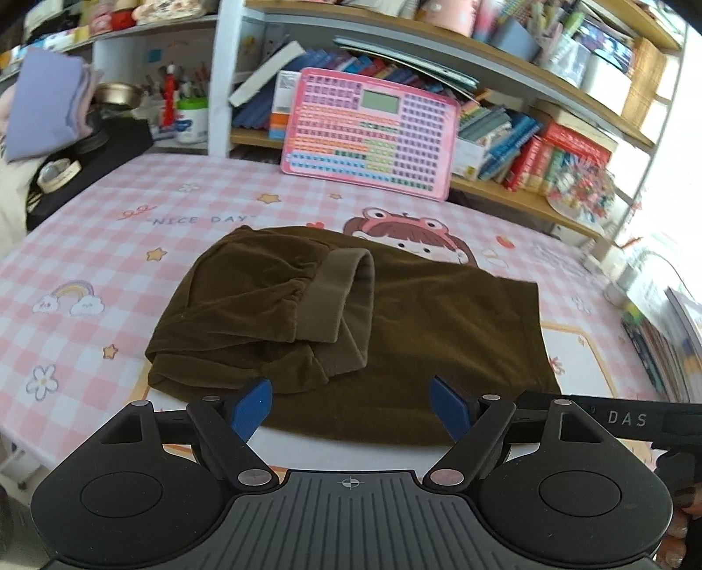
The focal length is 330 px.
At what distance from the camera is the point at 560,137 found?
0.573 m

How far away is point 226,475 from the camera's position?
2.34 inches

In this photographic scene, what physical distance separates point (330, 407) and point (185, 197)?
0.395 metres

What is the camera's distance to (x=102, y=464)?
5.3 centimetres

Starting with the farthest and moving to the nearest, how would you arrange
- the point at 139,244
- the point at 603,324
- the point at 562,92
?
the point at 562,92 → the point at 603,324 → the point at 139,244

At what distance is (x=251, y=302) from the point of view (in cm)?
22.7

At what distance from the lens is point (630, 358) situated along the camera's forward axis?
1.201 ft

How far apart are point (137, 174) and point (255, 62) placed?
414mm

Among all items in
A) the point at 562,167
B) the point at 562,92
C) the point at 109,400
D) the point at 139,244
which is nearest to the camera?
the point at 109,400

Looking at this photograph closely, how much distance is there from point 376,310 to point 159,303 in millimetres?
212

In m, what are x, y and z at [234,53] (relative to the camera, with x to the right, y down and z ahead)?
(-0.217, -0.458, 0.445)

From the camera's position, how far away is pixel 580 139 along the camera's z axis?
21.97 inches

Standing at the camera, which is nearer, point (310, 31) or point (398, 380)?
point (398, 380)

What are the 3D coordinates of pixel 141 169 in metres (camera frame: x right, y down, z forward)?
(-0.405, -0.256, 0.497)

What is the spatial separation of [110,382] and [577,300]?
0.620 metres

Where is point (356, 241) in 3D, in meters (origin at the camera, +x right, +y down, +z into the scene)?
(0.004, -0.068, 0.363)

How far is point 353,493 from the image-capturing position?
55 millimetres

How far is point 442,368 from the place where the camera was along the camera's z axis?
269 mm

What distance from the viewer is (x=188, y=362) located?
210 millimetres

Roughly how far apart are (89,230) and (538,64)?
78.7 cm

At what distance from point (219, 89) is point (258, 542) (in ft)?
2.193

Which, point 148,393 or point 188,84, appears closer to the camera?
point 148,393

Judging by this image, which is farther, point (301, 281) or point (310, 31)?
point (310, 31)
